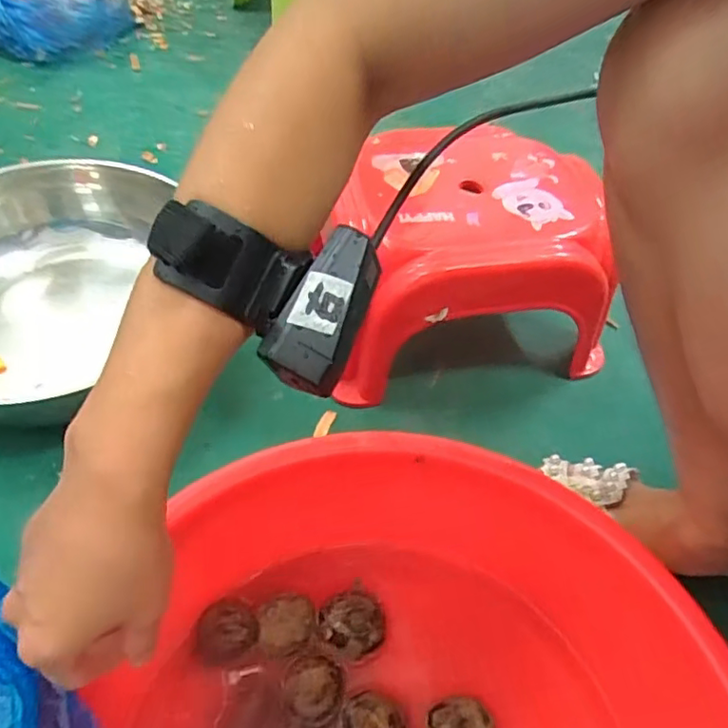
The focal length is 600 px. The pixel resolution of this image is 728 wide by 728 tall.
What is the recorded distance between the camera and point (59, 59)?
91.4cm

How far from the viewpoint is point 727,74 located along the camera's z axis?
185 millimetres

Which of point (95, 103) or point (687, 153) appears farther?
point (95, 103)

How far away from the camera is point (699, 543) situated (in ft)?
1.391

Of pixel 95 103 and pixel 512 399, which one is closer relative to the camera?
pixel 512 399

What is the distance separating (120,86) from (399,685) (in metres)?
0.878

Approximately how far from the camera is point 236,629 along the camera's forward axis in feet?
1.353

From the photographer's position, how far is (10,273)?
630 mm

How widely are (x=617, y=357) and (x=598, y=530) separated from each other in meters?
0.289

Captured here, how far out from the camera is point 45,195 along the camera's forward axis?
0.564 meters

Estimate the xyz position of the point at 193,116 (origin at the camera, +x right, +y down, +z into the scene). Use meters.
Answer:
(-0.239, -0.346, 0.843)

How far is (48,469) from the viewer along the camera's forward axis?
1.679 feet

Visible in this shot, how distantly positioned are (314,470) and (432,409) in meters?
0.206

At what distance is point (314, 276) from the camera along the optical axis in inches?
9.97

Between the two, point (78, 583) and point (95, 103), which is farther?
point (95, 103)

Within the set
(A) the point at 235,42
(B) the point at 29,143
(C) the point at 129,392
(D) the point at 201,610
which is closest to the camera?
(C) the point at 129,392

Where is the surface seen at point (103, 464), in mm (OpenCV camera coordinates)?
(-99, 38, 228)

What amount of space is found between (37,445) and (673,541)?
1.701 ft

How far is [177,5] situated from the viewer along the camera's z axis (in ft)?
3.567

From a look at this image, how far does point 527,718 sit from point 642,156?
0.386 meters

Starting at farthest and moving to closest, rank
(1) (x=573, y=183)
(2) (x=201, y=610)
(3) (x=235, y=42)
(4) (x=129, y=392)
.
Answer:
(3) (x=235, y=42) → (1) (x=573, y=183) → (2) (x=201, y=610) → (4) (x=129, y=392)

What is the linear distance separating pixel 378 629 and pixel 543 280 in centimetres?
30.0

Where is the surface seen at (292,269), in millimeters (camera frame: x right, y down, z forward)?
(-30, -40, 254)
